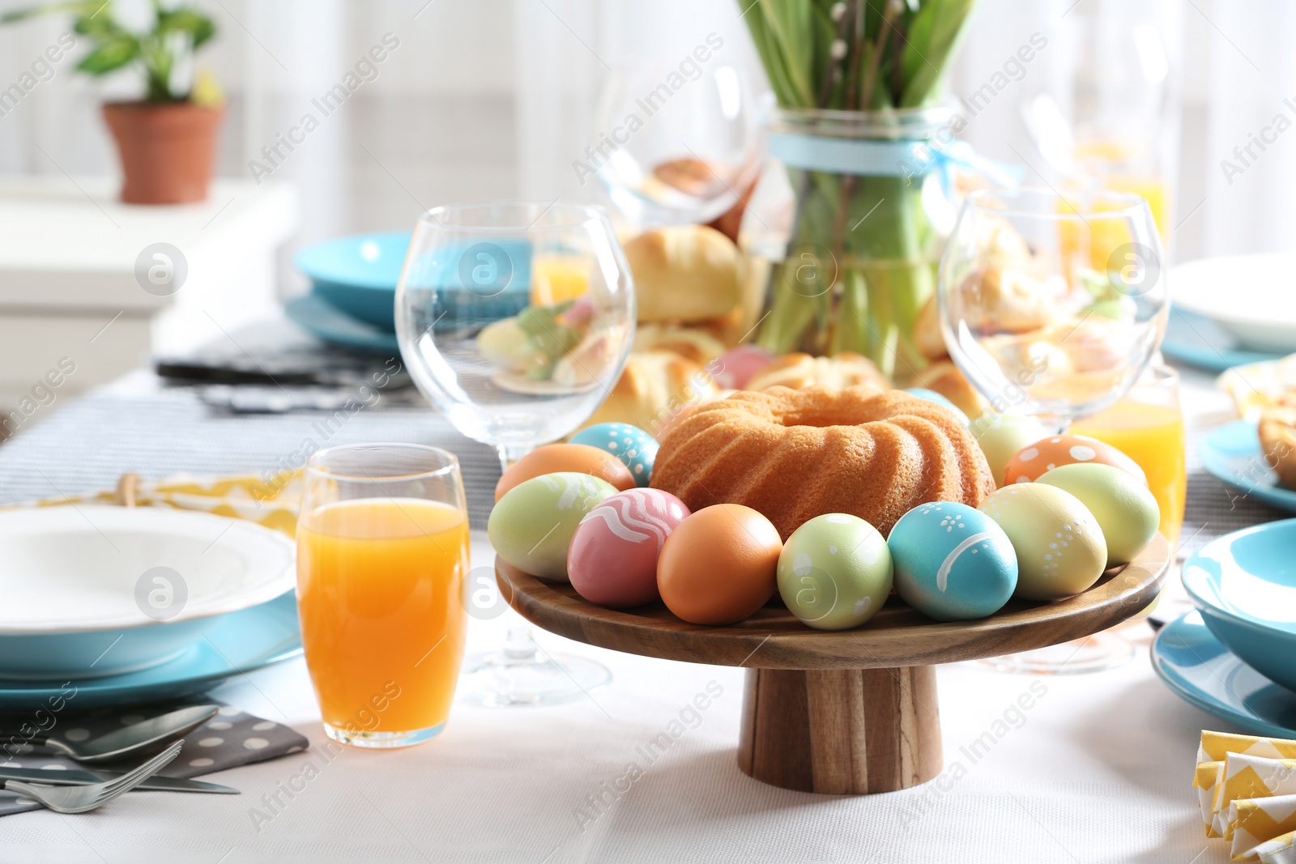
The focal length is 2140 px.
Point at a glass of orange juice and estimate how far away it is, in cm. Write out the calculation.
Position in the image: (382, 589)
Edges: (382, 444), (382, 745)
Apparent size = 745 - 444 = 301 px
Actual size ≈ 13.8 cm
Distance = focal length × actual size / apparent size = 2140 × 13.8 / 301 = 98.1 cm
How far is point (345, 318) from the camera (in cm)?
167.7
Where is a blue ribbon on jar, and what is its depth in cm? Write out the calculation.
Position in the image: (889, 158)
Edges: (770, 145), (1024, 171)
Apparent size = √((1024 - 770)² + (171 - 145)²) = 255 px
Actual size ≈ 16.3 cm
Distance = focal length × actual size / apparent size = 2140 × 16.3 / 255 = 136.8 cm
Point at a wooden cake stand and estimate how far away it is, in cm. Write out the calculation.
Position in the image: (842, 675)
Edges: (526, 618), (1153, 597)
Apparent size = √((1153 - 526)² + (618 - 597)²) = 627 px
Actual size ≈ 26.7 cm
Distance = focal length × actual size / apparent size = 2140 × 26.7 / 627 = 91.1 cm
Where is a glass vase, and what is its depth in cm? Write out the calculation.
Position in the image: (852, 231)
Edges: (826, 352), (875, 112)
Apparent size = √((875 - 826)² + (352 - 112)²) = 245 px
Actual size ≈ 16.1 cm
Distance = focal length × actual size / apparent size = 2140 × 16.1 / 245 = 140.6 cm
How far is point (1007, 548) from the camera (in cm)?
87.1
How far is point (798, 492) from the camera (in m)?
0.932
